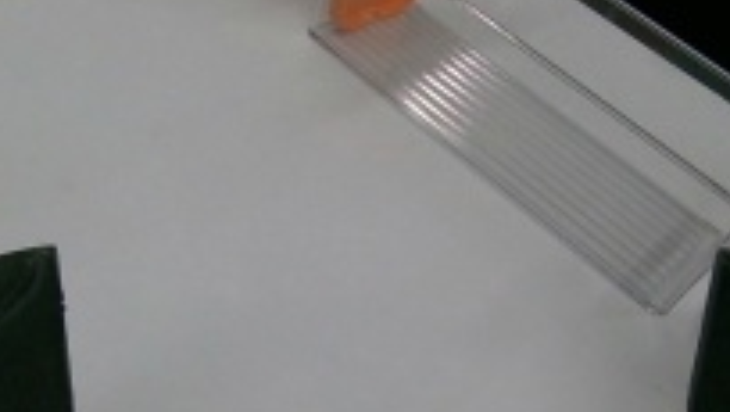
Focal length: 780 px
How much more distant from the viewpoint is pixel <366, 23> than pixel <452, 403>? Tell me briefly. Estimated 6.0 inches.
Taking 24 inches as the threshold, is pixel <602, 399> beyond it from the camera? no
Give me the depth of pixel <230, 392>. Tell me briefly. The depth is 11.1 inches.
